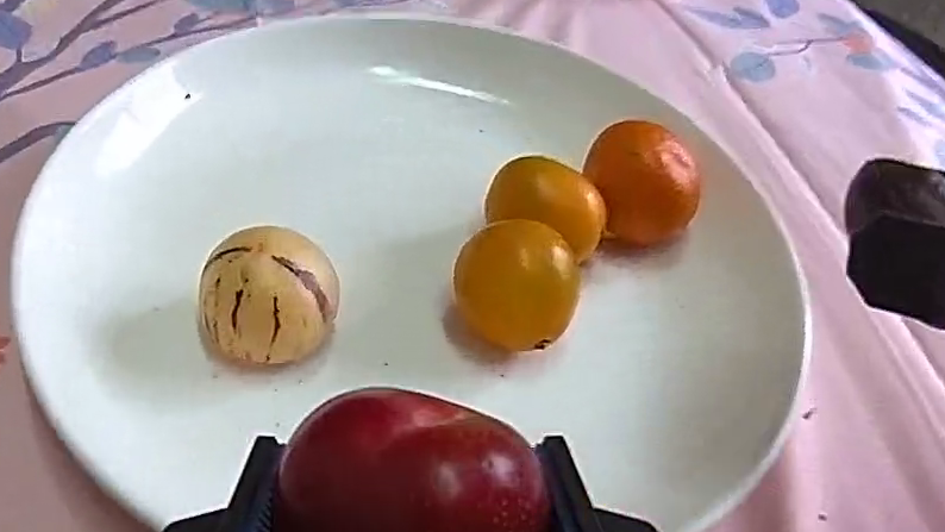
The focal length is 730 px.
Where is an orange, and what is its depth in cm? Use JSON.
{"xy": [642, 182], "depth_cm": 24.4}
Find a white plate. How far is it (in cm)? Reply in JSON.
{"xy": [300, 91], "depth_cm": 29.9}
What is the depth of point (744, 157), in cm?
32.3
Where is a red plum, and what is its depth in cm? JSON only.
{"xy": [413, 519], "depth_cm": 9.6}
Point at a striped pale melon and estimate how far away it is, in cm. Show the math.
Location: (267, 295)
Endpoints: (268, 226), (268, 370)
Size in pixels = 370 - 226 = 144 px
Actual size ≈ 4.1 cm
Depth = focal length * actual size / size in pixels = 730 * 4.1 / 144 = 20.8 cm
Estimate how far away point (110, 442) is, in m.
0.166
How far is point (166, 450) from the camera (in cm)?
18.2
